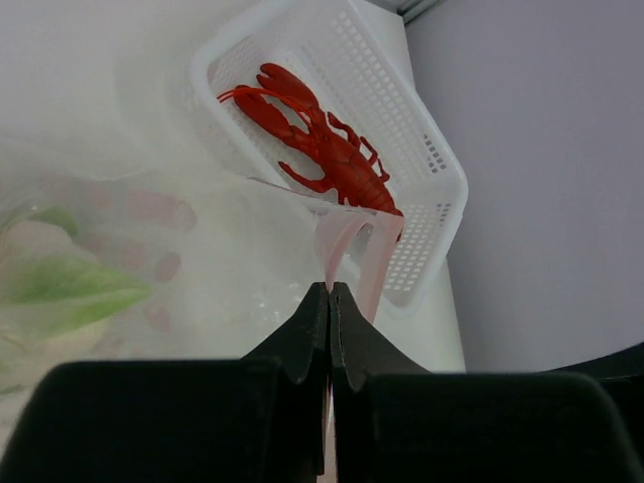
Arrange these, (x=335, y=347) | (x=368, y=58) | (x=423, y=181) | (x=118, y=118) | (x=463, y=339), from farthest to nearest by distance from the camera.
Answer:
(x=463, y=339) > (x=423, y=181) > (x=368, y=58) > (x=118, y=118) > (x=335, y=347)

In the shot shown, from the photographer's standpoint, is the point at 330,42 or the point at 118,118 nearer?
the point at 118,118

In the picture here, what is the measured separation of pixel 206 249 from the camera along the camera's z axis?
16.24 inches

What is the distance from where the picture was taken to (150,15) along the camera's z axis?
41.7cm

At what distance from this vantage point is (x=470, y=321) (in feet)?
2.335

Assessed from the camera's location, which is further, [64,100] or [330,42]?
[330,42]

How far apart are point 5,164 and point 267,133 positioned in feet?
0.843

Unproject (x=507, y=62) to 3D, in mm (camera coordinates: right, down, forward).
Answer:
(295, -286, 621)

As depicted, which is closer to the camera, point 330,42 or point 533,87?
point 330,42

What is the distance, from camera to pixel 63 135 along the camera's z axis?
0.349 meters

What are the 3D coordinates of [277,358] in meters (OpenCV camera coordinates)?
(-0.009, 0.024, 0.081)

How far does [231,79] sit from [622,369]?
0.420 metres

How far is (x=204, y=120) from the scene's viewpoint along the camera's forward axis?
1.419 feet

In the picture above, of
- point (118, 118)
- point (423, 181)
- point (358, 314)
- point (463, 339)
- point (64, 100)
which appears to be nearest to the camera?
point (358, 314)

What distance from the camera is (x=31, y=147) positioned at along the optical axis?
33.3cm

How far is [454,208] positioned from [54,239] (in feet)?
1.500

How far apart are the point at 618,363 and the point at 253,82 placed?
17.45 inches

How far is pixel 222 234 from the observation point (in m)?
0.426

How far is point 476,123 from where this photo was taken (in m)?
0.668

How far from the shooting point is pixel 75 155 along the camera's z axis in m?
0.353

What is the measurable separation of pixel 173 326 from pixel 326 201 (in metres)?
0.229

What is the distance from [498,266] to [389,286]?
283mm

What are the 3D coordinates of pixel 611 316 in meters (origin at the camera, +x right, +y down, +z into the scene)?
(0.407, 0.106, 0.545)
